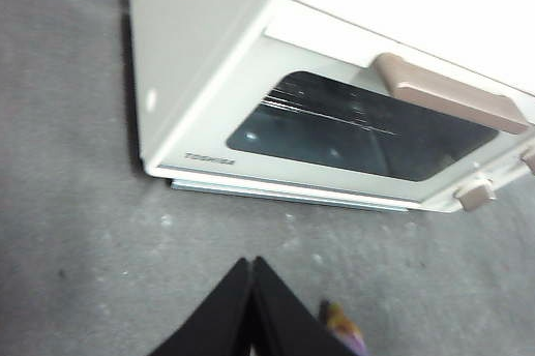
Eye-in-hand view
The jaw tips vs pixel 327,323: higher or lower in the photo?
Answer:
The jaw tips are higher in the photo.
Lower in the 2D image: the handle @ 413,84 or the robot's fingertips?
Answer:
The robot's fingertips are lower in the 2D image.
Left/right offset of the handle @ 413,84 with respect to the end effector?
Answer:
The arm's lateral step to align the jaws with the handle @ 413,84 is 89 mm right.
